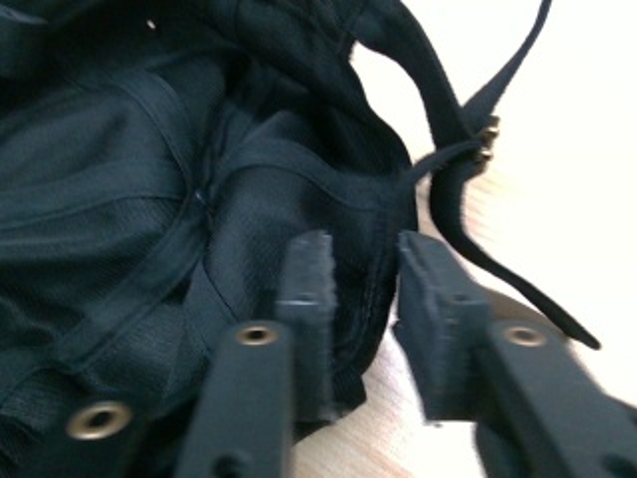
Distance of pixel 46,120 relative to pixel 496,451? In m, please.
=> About 0.183 metres
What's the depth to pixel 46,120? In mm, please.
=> About 166 millimetres
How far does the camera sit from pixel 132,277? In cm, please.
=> About 14.1 centimetres
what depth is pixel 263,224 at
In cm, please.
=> About 12.8 centimetres
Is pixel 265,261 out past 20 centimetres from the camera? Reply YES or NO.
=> NO
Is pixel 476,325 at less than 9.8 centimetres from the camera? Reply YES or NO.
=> YES
